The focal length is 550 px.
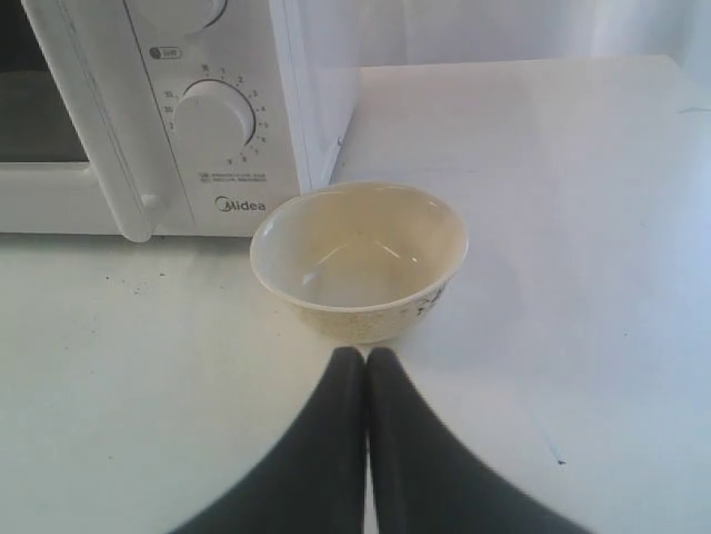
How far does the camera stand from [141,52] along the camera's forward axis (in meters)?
0.309

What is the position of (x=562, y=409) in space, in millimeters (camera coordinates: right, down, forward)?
(106, 84, 279)

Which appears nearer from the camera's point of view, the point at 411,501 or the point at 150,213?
the point at 411,501

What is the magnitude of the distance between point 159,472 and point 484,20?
0.620 metres

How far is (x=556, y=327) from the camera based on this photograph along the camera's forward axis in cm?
32.5

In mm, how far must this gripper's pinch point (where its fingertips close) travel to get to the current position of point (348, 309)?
148

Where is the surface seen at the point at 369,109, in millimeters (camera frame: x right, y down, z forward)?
(17, -147, 603)

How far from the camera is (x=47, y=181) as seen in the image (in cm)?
38.3

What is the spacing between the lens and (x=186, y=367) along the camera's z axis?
1.061ft

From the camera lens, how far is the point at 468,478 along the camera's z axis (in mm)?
72

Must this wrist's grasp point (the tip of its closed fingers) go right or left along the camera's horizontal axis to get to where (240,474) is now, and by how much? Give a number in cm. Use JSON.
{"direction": "left", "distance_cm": 5.6}

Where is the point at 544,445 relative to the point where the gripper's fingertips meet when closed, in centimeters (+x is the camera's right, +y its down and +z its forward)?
(9.0, 6.3, 14.4)

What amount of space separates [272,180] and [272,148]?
0.081 feet

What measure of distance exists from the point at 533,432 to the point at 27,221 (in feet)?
1.238

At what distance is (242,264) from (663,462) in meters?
0.280

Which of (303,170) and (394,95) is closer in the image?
(303,170)

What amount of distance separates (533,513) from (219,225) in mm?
348

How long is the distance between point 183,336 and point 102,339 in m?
0.050

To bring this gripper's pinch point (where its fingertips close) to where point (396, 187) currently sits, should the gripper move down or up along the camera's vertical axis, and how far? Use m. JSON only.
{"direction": "up", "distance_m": 0.071}

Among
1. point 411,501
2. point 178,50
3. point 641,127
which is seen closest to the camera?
point 411,501

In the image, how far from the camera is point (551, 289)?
1.156 ft

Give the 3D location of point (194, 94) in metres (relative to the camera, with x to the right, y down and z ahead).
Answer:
(-0.092, -0.086, 0.317)

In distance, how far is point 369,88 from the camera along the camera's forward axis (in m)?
0.654

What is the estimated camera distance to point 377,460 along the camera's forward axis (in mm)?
92

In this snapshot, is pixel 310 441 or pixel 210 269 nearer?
pixel 310 441

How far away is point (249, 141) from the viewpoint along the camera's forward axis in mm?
343

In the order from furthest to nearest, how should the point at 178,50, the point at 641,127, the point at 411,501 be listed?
the point at 641,127 → the point at 178,50 → the point at 411,501
